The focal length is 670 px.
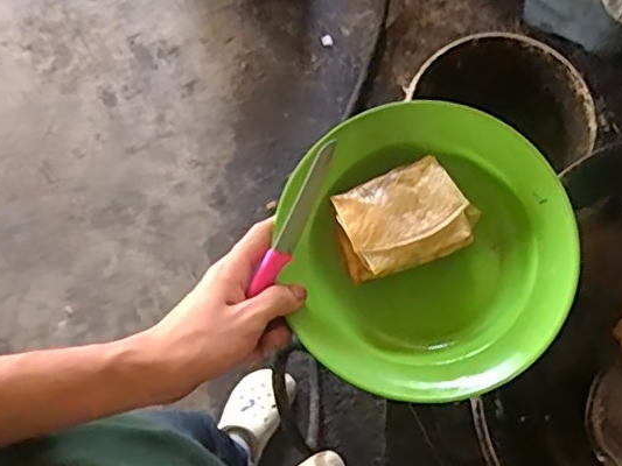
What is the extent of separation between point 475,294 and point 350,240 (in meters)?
0.111

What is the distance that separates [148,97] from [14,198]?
1.314 ft

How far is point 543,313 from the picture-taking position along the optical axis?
1.531ft

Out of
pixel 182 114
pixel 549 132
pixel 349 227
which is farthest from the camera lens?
pixel 182 114

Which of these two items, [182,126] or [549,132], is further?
[182,126]

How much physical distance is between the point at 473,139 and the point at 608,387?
1.187 feet

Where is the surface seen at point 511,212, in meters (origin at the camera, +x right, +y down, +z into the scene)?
(0.154, -0.016, 0.506)

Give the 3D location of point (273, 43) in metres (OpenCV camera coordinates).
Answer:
(-0.092, -0.471, 1.660)

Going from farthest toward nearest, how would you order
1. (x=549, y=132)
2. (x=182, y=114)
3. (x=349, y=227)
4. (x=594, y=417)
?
(x=182, y=114) > (x=549, y=132) > (x=594, y=417) > (x=349, y=227)

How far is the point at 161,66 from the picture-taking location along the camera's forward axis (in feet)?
5.353

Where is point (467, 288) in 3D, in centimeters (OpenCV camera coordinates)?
(12.0, 4.3, 50.8)

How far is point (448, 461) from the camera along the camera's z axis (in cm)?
86.5

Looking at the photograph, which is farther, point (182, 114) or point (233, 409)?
point (182, 114)

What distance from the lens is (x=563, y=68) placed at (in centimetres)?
123.6

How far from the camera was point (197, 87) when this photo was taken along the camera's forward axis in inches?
63.62

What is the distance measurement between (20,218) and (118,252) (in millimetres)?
253

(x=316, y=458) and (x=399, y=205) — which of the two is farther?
(x=316, y=458)

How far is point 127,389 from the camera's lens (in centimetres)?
40.9

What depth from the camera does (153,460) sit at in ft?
1.635

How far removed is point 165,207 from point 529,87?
0.835 meters

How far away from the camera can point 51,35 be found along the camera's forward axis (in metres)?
1.686

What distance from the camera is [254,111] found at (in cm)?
164.6

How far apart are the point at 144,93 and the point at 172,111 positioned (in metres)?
0.088
